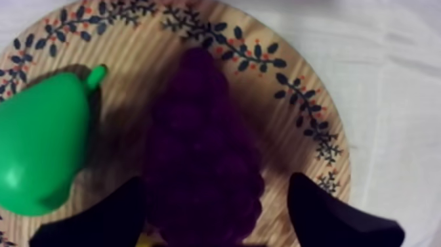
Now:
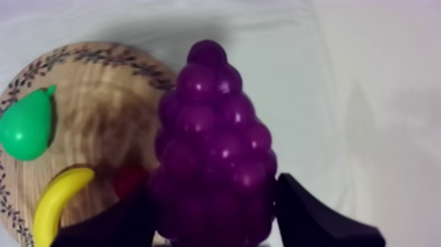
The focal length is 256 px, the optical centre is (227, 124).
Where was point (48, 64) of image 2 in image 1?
[101, 20]
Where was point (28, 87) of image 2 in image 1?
[51, 54]
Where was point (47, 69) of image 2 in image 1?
[98, 28]
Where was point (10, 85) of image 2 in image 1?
[17, 43]
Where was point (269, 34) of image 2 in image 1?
out of view
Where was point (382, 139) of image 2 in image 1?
out of view
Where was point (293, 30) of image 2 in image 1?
out of view
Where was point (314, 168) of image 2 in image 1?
out of view
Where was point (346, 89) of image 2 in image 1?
out of view
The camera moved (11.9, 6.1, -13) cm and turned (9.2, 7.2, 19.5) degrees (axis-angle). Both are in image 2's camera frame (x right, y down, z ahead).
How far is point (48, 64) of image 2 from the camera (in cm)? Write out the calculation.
Same point in image 1: (101, 20)
Lens distortion: too large to triangulate
Depth by eye ≈ 24.4 cm
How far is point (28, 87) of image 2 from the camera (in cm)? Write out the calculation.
Same point in image 1: (51, 54)
Lens distortion: too large to triangulate
Depth by eye ≈ 23.5 cm
